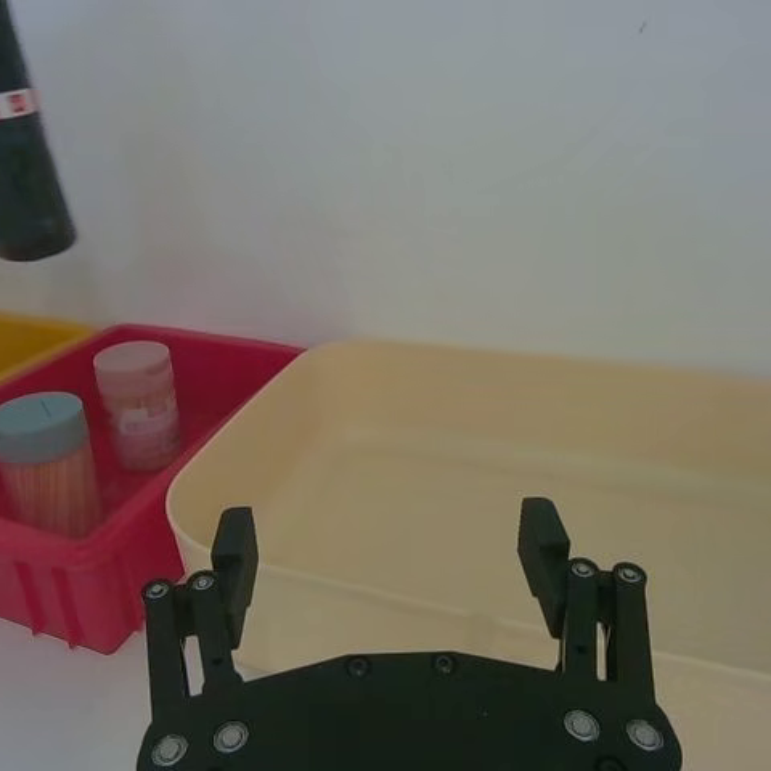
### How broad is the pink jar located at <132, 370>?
about 4.4 cm

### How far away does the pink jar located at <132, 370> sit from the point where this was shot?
about 40.5 cm

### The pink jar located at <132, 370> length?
about 8.8 cm

